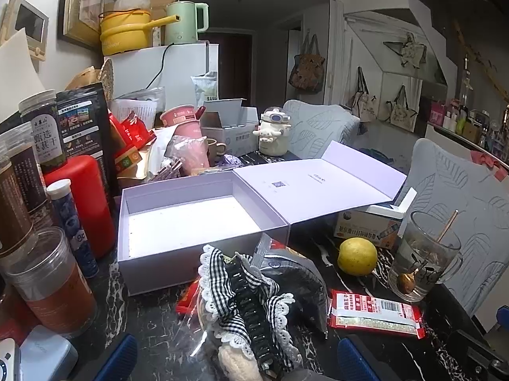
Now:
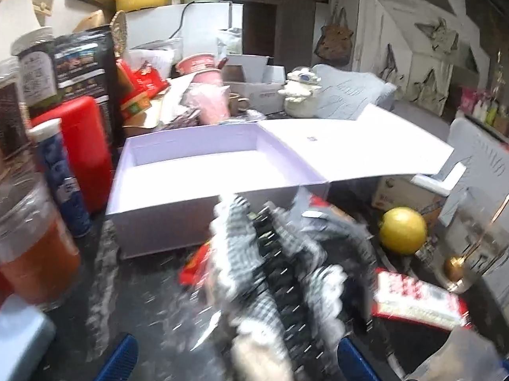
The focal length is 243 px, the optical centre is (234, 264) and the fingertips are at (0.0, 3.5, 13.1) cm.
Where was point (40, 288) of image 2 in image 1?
[65, 321]
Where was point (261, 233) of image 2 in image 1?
[233, 274]
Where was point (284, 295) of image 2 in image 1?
[250, 316]
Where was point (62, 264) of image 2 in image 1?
[81, 301]
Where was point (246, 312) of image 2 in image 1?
[225, 328]
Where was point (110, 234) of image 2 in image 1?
[115, 276]
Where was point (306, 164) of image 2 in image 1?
[271, 209]
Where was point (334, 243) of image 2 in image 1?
[288, 276]
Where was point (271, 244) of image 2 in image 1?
[240, 281]
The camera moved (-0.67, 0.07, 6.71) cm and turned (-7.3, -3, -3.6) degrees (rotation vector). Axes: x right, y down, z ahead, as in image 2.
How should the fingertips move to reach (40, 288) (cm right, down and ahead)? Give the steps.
Same point in image 1: (65, 321)
Lens distortion: too large to triangulate
Depth by eye: about 16.5 cm
Right of the camera: about -17.3 cm
Down from the camera: about 2.2 cm
Offset = (right, down, depth) - fingertips = (-17.3, 2.2, 16.5) - (0.0, 3.5, 13.1) = (-17.3, -1.3, 3.4) cm
Between the fingers? no
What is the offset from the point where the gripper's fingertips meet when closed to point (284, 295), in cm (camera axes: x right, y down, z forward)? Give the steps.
Same point in image 1: (250, 316)
Lens distortion: small
Corrected for the turn = (250, 316) rotated by (7.3, 3, 3.6) degrees = (260, 286)
Parallax in x = 260 - 284 = -24 px
Pixels from centre = 260 - 234 = 26 px
Depth = (focal length * move right - pixels from centre * move ahead) / parallax = (243 * (-0.67) - 26 * 6.71) / (-24) = (-162.81 - 174.46) / (-24) = -337.27 / (-24) = 14.1 cm
Right of the camera = (x - centre x) * depth / focal length = (284 - 234) * 14.1 / 243 = 2.9 cm
Down from the camera = (y - centre y) * depth / focal length = (295 - 264) * 14.1 / 243 = 1.8 cm
Offset = (right, down, depth) - fingertips = (2.9, 1.8, 14.1) - (0.0, 3.5, 13.1) = (2.9, -1.7, 1.0) cm
Between the fingers? maybe
